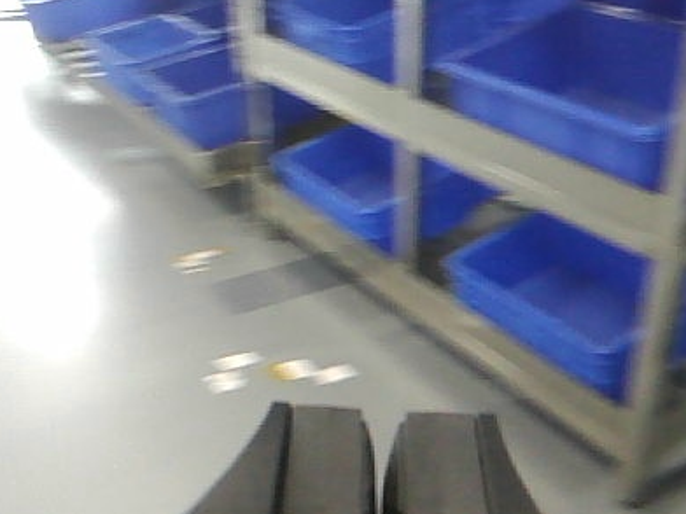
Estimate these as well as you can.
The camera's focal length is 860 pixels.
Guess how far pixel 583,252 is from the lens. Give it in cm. 180.8 cm or so.
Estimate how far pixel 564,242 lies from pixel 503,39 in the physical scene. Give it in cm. Straight line: 47.6 cm.
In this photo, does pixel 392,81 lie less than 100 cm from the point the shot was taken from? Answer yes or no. no
